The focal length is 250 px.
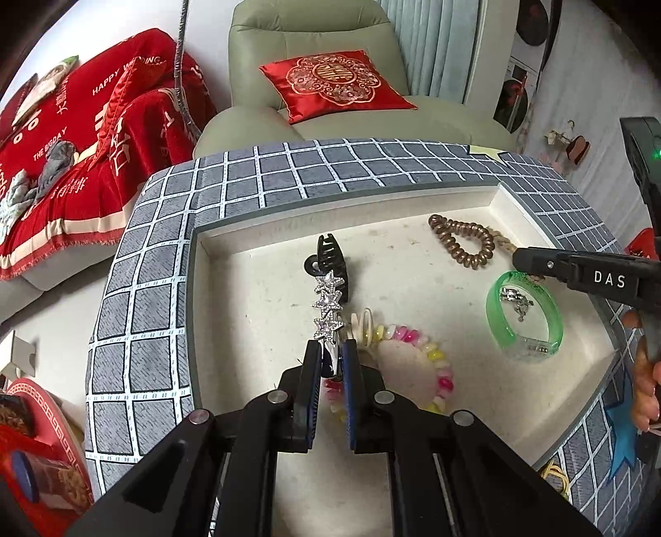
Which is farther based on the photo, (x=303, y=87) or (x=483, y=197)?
(x=303, y=87)

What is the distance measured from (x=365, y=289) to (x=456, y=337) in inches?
2.69

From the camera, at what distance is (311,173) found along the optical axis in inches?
10.14

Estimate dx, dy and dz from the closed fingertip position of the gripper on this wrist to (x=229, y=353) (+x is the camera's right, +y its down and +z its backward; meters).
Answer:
(-0.061, 0.007, -0.008)

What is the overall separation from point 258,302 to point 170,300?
7.2 centimetres

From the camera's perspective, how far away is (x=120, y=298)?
0.155 meters

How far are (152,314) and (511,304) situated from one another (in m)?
0.268

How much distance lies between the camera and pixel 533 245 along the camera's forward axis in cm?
19.2

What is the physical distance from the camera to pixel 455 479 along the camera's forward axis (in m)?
0.046

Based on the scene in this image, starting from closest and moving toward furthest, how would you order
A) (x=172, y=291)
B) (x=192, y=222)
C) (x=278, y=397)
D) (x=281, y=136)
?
1. (x=278, y=397)
2. (x=172, y=291)
3. (x=192, y=222)
4. (x=281, y=136)

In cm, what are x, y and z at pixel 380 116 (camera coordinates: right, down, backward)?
(13.8, -48.5, -62.1)

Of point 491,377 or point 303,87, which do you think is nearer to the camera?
point 491,377

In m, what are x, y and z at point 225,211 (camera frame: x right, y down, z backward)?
(-0.101, -0.066, -0.217)

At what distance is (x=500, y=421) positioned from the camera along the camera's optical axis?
0.115 metres

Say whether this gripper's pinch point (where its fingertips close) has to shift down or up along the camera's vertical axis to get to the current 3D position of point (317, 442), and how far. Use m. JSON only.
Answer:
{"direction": "down", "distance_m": 0.048}

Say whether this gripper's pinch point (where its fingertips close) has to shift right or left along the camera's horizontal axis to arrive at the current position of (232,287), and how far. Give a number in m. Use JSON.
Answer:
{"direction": "left", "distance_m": 0.069}

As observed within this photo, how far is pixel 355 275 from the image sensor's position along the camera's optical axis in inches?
6.84

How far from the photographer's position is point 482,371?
13.5cm

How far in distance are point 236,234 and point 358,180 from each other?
0.144 m

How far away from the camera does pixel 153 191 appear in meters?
0.239

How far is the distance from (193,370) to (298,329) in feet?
0.218

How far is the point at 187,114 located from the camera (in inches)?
20.38

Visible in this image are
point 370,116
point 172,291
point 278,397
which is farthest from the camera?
point 370,116

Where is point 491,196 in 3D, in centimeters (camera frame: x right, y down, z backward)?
(16.9, -9.2, -22.4)

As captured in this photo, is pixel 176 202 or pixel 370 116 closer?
pixel 176 202

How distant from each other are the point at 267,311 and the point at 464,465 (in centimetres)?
13.6

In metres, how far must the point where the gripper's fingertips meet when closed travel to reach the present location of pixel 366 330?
0.026
